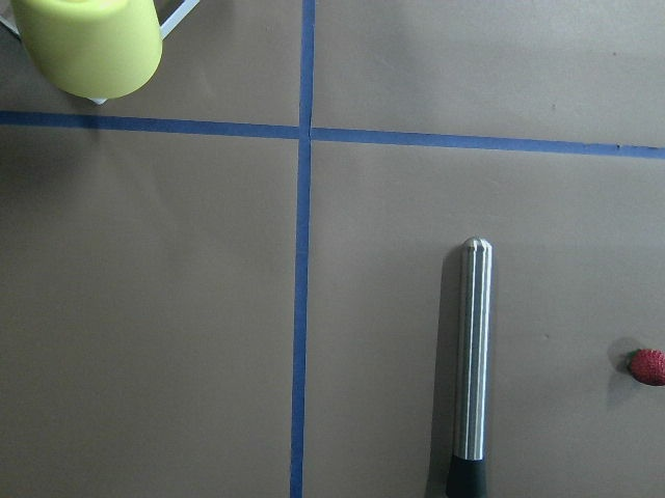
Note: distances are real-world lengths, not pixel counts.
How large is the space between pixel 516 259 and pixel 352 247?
0.450ft

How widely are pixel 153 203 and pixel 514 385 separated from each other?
0.323 m

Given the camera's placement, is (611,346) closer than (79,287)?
No

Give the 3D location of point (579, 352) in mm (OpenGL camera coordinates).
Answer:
(207, -85, -407)

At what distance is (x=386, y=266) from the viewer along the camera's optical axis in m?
0.385

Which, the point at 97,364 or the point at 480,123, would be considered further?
the point at 480,123

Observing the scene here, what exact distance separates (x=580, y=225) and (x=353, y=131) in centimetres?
20.5

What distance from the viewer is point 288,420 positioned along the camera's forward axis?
0.378 metres

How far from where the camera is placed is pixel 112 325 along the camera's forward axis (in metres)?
0.360

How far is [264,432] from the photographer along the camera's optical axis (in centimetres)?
37.6

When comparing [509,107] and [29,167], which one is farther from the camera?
[509,107]

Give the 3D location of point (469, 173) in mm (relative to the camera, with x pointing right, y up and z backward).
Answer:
(110, 63, -392)

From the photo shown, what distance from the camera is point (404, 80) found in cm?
38.3

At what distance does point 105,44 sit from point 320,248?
202 millimetres

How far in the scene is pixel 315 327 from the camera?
0.379 meters

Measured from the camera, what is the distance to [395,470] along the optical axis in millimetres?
389

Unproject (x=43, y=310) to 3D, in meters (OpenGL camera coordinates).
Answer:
(-0.213, -0.043, -0.354)

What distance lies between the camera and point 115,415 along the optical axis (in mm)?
362

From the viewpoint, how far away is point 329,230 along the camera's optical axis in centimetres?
37.9

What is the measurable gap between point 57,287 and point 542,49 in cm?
42.4

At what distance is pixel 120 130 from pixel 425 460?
13.80 inches
